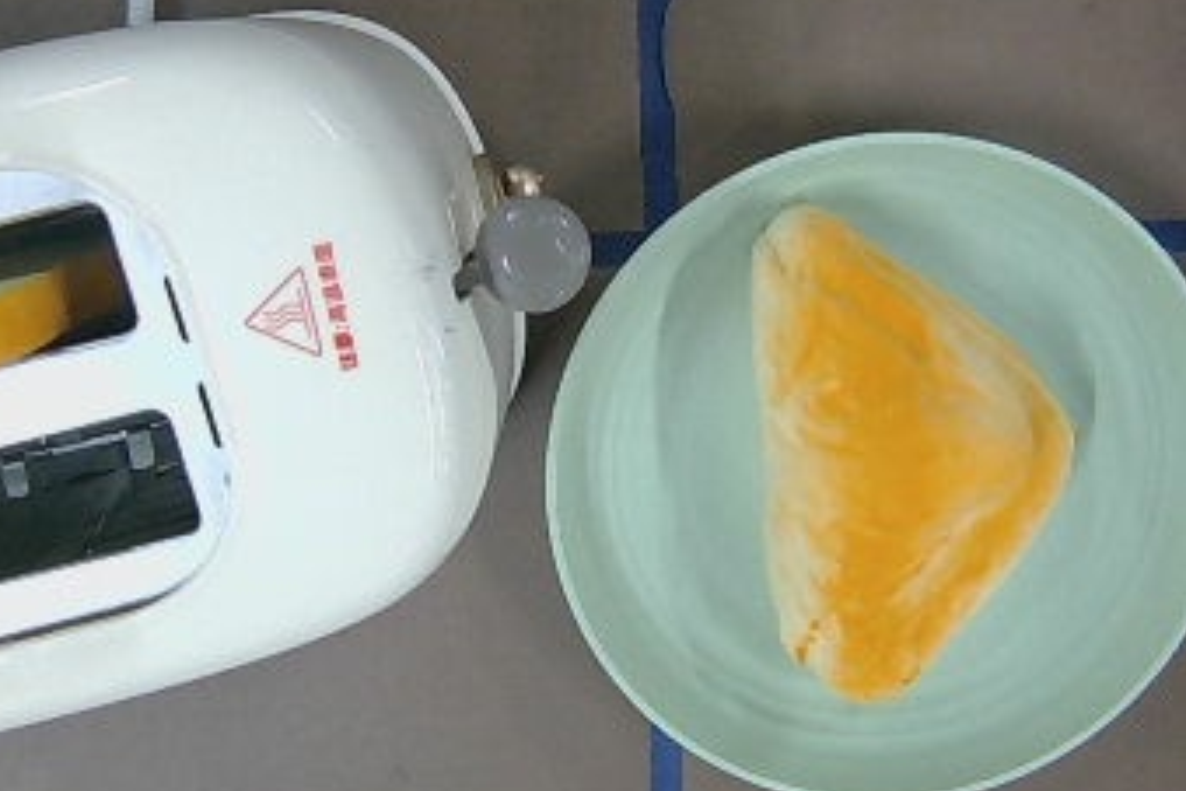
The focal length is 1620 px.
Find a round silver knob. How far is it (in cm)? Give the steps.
Position in the image: (537, 250)
Edges: (510, 311), (555, 200)
Size in the image = √((555 - 510)² + (311 - 200)²) = 120 px
Real size ≈ 2.5 cm
Depth = focal length × real size / size in the image = 1620 × 2.5 / 120 = 33.8 cm
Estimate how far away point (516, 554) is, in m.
0.483
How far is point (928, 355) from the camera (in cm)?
43.7
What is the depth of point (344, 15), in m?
0.449
